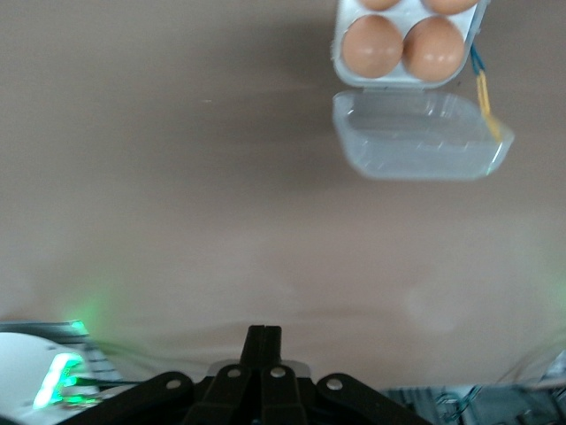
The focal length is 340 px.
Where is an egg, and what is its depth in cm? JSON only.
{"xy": [372, 43], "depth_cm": 22.6}
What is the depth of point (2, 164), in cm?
34.6
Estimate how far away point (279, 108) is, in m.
0.32
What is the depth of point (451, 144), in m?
0.20
